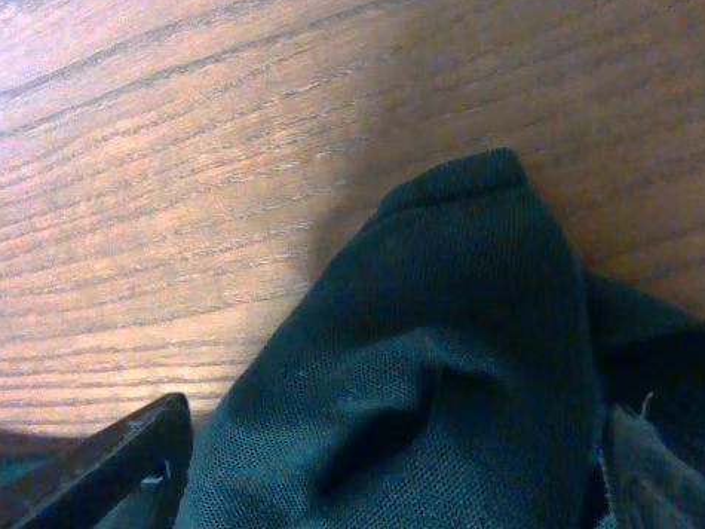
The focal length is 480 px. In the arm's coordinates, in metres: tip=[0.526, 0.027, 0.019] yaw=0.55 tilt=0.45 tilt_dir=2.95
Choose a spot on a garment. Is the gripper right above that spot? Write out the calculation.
Garment: at (477, 390)
Spot straight below the gripper: (405, 424)
Error right in the image ≈ 0.015 m
Error up in the image ≈ 0.009 m
Image right, in the arm's axes = (cos(yaw), sin(yaw)) = (cos(0.55), sin(0.55)) = (0.853, 0.523)
Image up, in the arm's axes = (-sin(yaw), cos(yaw)) = (-0.523, 0.853)
Move = error right × image right + error up × image up = 0.015 × (0.853, 0.523) + 0.009 × (-0.523, 0.853) = (0.008, 0.016) m
New position = tip + move = (0.526, 0.027) + (0.008, 0.016) = (0.534, 0.043) m
Length of the move = √(0.008² + 0.016²) = 0.018 m
Lined up (within 0.02 m)? 0.018 < 0.02, so yes
